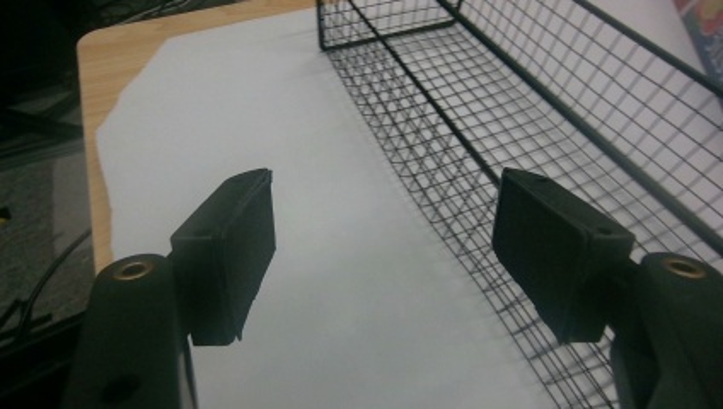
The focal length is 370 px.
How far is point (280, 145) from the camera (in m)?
0.274
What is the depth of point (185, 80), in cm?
31.3
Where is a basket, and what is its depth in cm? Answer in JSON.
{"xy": [495, 84], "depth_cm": 32.1}
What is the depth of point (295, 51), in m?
0.341
